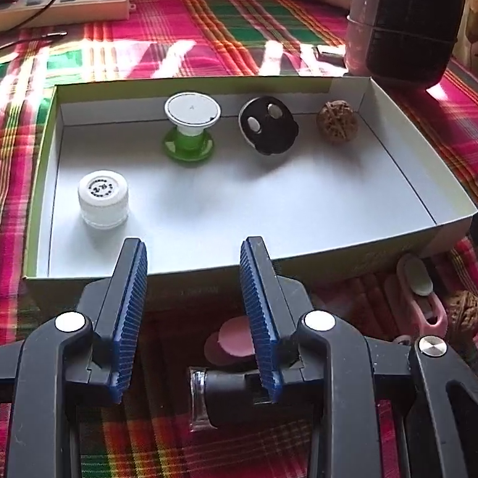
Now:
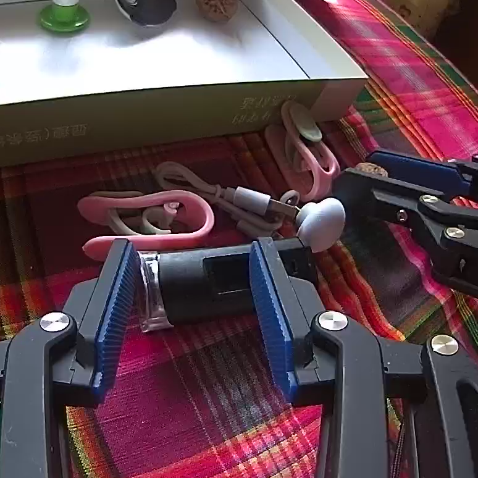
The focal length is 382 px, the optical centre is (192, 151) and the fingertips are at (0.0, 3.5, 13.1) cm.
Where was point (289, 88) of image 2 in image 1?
[405, 240]
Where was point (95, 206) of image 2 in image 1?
[220, 350]
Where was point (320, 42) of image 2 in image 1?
[435, 168]
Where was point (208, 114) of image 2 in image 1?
[332, 270]
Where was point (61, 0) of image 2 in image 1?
[186, 132]
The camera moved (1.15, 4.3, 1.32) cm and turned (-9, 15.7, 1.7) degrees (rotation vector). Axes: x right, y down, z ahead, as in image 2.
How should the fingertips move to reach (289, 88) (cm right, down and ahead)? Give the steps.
In image 1: (405, 240)
Lens distortion: too large to triangulate
Depth ≈ 18.0 cm
Right of the camera ≈ 4.7 cm
Down from the camera ≈ -3.1 cm
Offset = (right, down, depth) - fingertips = (4.7, -3.1, 18.0) - (0.0, 3.5, 13.1) = (4.7, -6.6, 4.9) cm
Would the fingertips close on that exact spot? no
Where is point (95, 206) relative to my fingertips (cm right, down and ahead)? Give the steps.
In image 1: (220, 350)
Lens distortion: too large to triangulate
Depth ≈ 13.6 cm
Right of the camera ≈ -3.6 cm
Down from the camera ≈ 2.0 cm
Offset = (right, down, depth) - fingertips = (-3.6, 2.0, 13.6) - (0.0, 3.5, 13.1) = (-3.6, -1.5, 0.5) cm
Would the fingertips close on that exact spot? maybe
